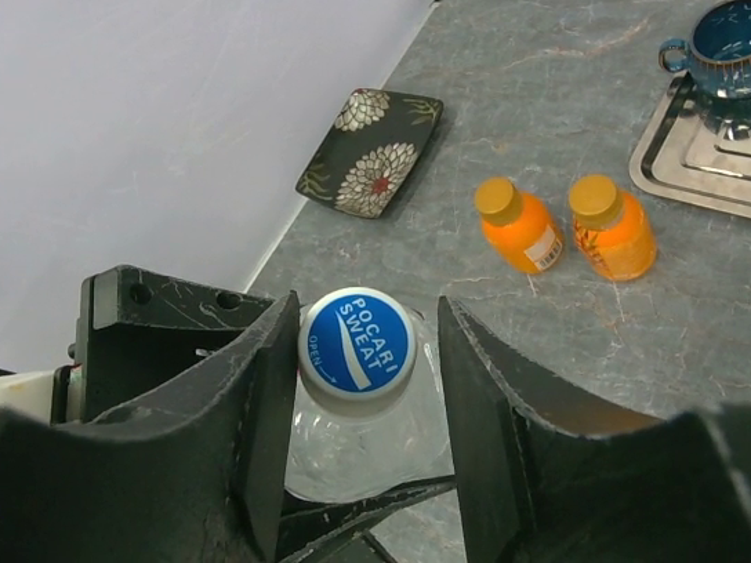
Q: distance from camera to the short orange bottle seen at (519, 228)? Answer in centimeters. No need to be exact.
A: 50cm from the camera.
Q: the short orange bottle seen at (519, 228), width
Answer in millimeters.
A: Around 62mm, I'd say.
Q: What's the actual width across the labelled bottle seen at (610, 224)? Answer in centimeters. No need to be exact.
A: Just about 6cm.
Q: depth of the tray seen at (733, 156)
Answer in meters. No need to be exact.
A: It's about 0.50m away.
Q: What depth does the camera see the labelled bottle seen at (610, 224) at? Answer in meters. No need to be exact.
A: Approximately 0.44m.
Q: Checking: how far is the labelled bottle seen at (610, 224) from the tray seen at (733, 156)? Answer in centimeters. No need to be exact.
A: About 17cm.
